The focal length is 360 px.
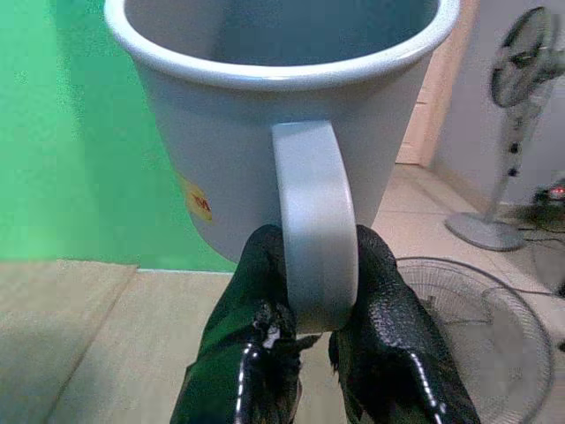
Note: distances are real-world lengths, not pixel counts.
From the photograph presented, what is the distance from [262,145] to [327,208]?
2.6cm

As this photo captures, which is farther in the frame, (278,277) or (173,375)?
(173,375)

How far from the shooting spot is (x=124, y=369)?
0.245 meters

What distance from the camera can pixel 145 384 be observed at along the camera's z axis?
0.236 m

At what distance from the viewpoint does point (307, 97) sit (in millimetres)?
70

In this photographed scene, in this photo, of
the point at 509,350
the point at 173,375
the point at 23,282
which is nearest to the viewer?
the point at 173,375

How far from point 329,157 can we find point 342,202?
0.011 metres

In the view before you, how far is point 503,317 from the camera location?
2.176 feet

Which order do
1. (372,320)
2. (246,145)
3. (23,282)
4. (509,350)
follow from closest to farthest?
(372,320)
(246,145)
(23,282)
(509,350)

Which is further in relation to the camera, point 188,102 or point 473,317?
point 473,317

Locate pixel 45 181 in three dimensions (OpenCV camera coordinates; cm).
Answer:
(-19.6, -2.3, 29.7)

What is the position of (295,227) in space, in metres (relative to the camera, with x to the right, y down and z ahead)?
(0.002, 0.003, 0.061)

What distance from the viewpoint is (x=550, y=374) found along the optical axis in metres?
0.636

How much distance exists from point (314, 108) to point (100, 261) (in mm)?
324

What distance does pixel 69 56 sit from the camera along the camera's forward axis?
9.96 inches

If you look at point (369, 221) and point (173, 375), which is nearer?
point (369, 221)

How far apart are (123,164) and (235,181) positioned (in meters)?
0.229

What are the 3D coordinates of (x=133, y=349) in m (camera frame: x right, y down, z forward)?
(-0.107, 0.101, 0.260)

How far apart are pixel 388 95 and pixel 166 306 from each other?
272 millimetres

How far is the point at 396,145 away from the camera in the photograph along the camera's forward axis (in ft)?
0.341

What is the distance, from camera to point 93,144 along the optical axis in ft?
0.927

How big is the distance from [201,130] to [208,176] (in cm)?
1.8

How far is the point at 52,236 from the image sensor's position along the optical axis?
0.322 m
